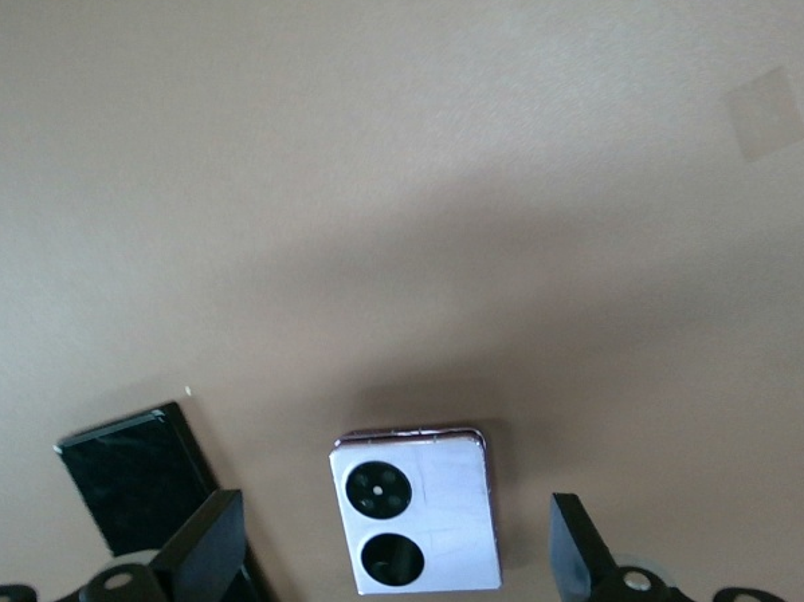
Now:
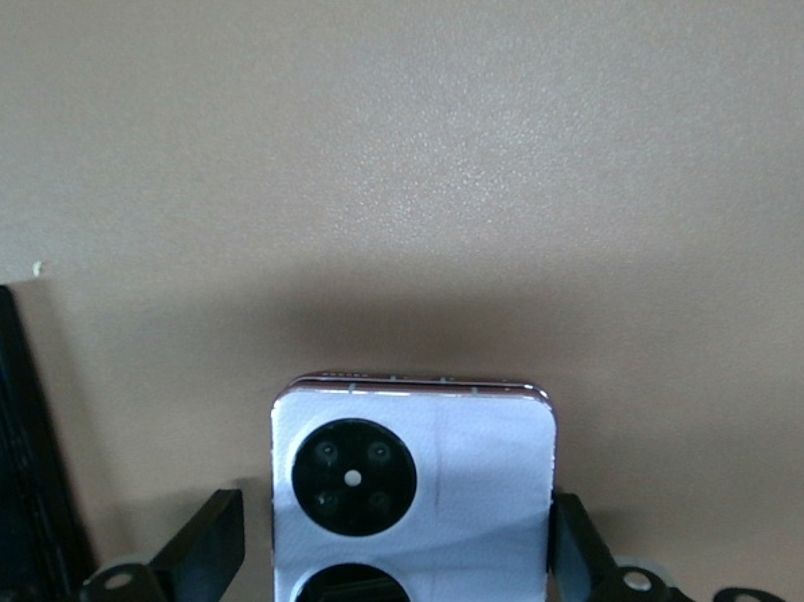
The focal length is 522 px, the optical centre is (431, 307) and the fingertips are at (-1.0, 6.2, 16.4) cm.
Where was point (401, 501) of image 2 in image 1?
[405, 499]
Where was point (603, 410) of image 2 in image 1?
[518, 436]
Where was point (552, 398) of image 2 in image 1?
[486, 434]
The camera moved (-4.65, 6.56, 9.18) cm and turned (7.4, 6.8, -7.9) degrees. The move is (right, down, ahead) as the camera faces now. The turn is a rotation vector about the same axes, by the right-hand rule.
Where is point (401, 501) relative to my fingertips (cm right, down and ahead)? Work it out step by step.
Same point in image 1: (405, 499)
Lens distortion: small
Corrected for the turn = (405, 499) rotated by (-7.4, -6.8, 7.9) degrees = (306, 573)
Parallax in x = 306 - 401 = -95 px
Pixels from centre = 306 - 431 = -125 px
Depth = (focal length * move right - pixels from centre * move ahead) / parallax = (522 * (-4.65) - (-125) * 9.18) / (-95) = (-2427.3 - (-1147.5)) / (-95) = -1279.8 / (-95) = 13.5 cm
Right of the camera = (x - centre x) * depth / focal length = (401 - 431) * 13.5 / 522 = -0.8 cm
Down from the camera = (y - centre y) * depth / focal length = (501 - 307) * 13.5 / 522 = 5.0 cm
Offset = (right, down, depth) - fingertips = (-0.8, 5.0, 13.5) - (-1.0, 6.2, 16.4) = (0.2, -1.2, -2.9) cm
Would closing now pinch that exact spot? maybe
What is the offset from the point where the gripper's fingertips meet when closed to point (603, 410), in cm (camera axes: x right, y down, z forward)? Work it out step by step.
Same point in image 1: (518, 436)
Lens distortion: small
Corrected for the turn = (518, 436) rotated by (-7.4, -6.8, 7.9) degrees = (434, 515)
Parallax in x = 434 - 603 = -169 px
Pixels from centre = 434 - 431 = 3 px
Depth = (focal length * move right - pixels from centre * move ahead) / parallax = (522 * (-4.65) - 3 * 9.18) / (-169) = (-2427.3 - 27.54) / (-169) = -2454.84 / (-169) = 14.5 cm
Right of the camera = (x - centre x) * depth / focal length = (603 - 431) * 14.5 / 522 = 4.8 cm
Down from the camera = (y - centre y) * depth / focal length = (410 - 307) * 14.5 / 522 = 2.9 cm
Offset = (right, down, depth) - fingertips = (4.8, 2.9, 14.5) - (-1.0, 6.2, 16.4) = (5.8, -3.3, -1.9) cm
Would closing now pinch that exact spot? no
